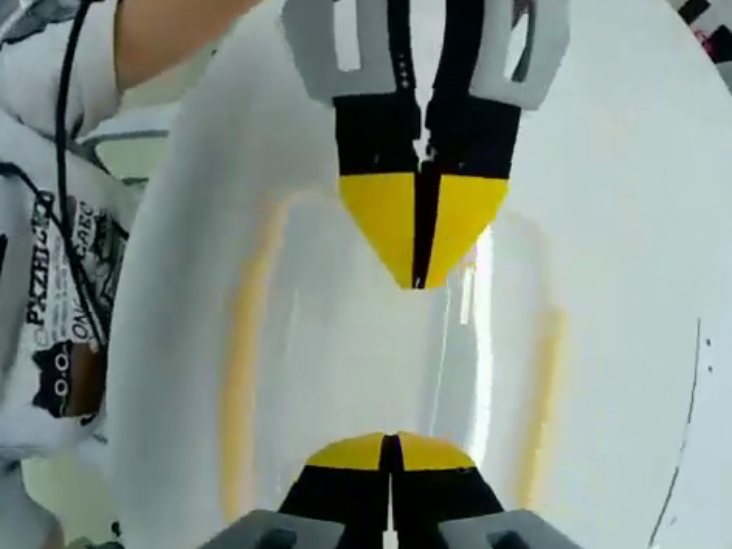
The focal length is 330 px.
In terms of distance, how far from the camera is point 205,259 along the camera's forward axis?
0.201 meters

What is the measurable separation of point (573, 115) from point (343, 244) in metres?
0.258

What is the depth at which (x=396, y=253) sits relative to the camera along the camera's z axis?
0.336 feet

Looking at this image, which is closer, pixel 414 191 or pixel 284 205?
pixel 414 191

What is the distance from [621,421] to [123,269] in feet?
1.373

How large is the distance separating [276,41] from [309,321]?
0.258m

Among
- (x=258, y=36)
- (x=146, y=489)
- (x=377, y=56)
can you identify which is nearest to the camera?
(x=377, y=56)

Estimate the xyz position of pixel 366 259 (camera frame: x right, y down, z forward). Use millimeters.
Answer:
(1, -9, 206)

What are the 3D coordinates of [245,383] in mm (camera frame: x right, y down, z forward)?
(-76, 67, 187)

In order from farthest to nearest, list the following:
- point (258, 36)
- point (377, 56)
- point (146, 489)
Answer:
point (258, 36) → point (146, 489) → point (377, 56)

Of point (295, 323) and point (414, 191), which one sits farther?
point (295, 323)

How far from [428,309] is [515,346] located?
0.067 metres

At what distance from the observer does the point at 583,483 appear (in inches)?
7.16

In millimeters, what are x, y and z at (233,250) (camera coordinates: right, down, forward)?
(-87, -17, 203)

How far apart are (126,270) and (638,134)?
51.9cm

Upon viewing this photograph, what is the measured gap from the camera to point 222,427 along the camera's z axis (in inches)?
7.13

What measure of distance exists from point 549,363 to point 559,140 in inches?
7.59

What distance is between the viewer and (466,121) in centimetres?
7.8

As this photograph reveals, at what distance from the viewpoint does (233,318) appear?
0.195 metres

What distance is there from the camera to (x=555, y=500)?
17.9 cm

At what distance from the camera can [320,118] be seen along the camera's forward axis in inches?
8.84

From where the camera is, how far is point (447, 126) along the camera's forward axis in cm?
8.1

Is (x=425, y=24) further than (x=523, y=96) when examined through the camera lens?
Yes
